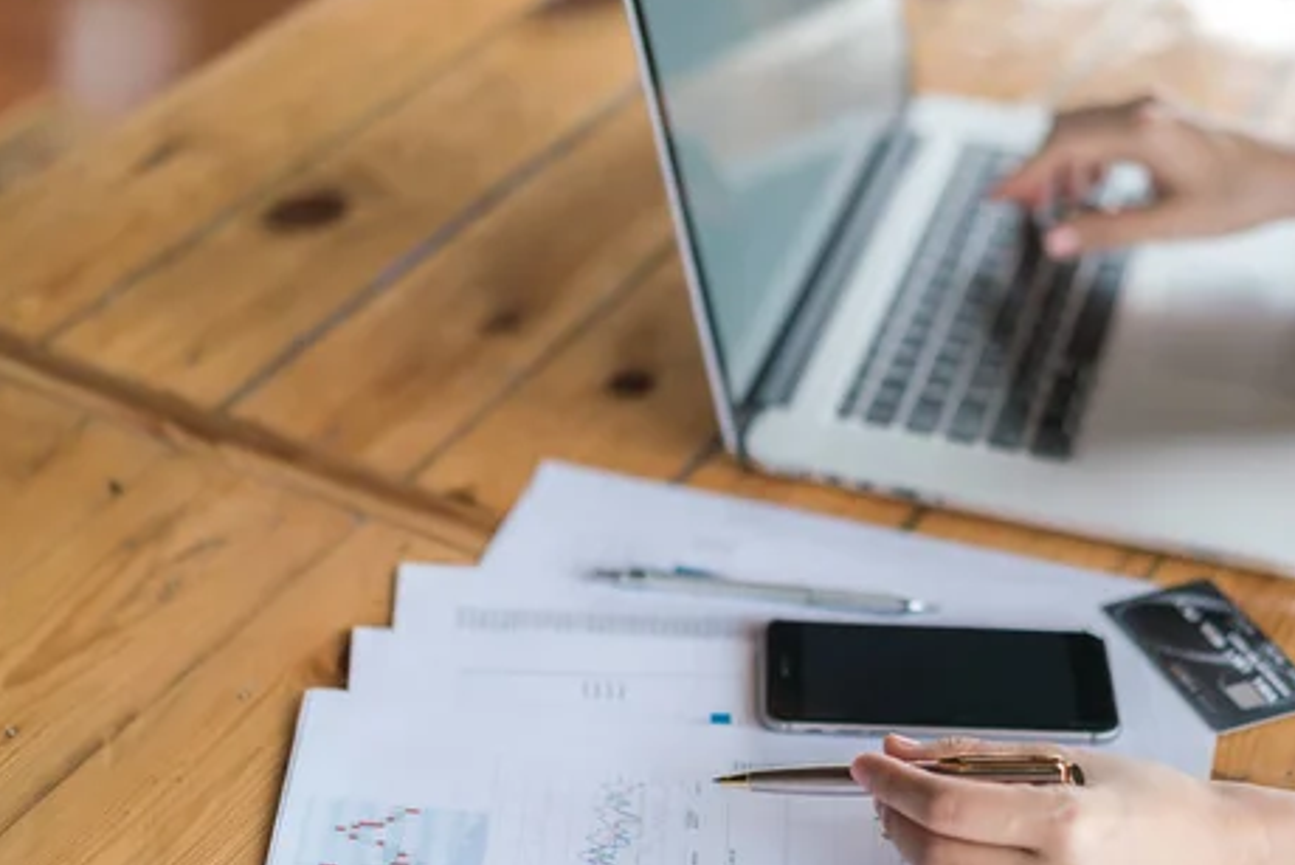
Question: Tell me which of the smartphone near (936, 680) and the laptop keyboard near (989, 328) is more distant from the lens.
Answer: the laptop keyboard

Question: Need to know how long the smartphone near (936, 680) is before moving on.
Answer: 0.14 m

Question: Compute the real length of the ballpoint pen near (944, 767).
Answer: 0.13 m

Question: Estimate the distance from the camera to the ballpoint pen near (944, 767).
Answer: 1.15 m

